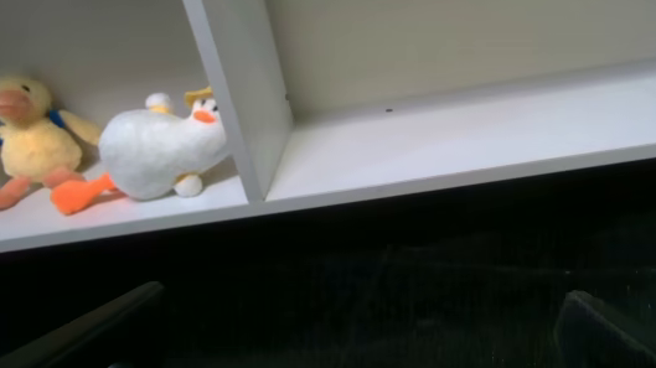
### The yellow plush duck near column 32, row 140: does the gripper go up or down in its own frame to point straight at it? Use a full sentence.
For pointing at the yellow plush duck near column 32, row 140, the required vertical shift in the gripper frame is down.

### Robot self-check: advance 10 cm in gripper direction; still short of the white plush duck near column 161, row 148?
Yes.

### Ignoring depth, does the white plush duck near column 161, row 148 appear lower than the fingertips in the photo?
No.

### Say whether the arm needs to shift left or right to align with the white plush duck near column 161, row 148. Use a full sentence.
The lateral correction needed for the white plush duck near column 161, row 148 is to the left.

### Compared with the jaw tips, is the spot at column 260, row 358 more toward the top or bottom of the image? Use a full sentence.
The spot at column 260, row 358 is nearer the bottom of the image than the jaw tips.

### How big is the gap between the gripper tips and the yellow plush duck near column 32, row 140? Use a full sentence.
The distance separating the yellow plush duck near column 32, row 140 from the fingertips is 435 mm.

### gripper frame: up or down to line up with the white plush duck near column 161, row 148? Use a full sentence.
For pointing at the white plush duck near column 161, row 148, the required vertical shift in gripper coordinates is down.

